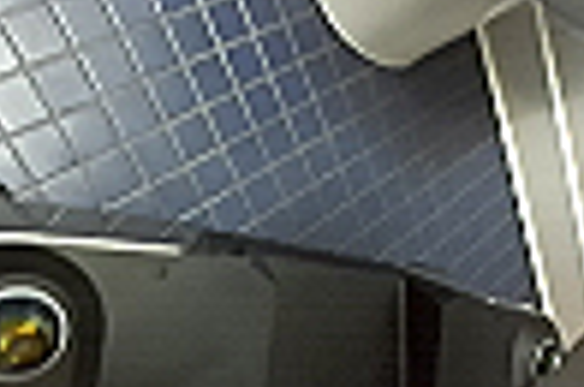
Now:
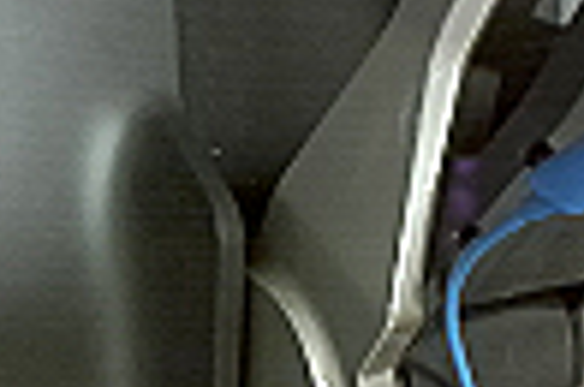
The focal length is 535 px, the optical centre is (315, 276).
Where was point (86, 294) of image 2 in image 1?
out of view
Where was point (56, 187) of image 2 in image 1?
out of view
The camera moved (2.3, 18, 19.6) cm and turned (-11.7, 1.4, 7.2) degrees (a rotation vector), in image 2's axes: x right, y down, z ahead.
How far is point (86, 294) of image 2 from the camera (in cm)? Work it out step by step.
Match in image 1: out of view, so can't triangulate
Estimated depth ≈ 20.3 cm
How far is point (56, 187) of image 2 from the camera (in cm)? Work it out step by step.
Match in image 1: out of view, so can't triangulate
Estimated depth ≈ 19.4 cm
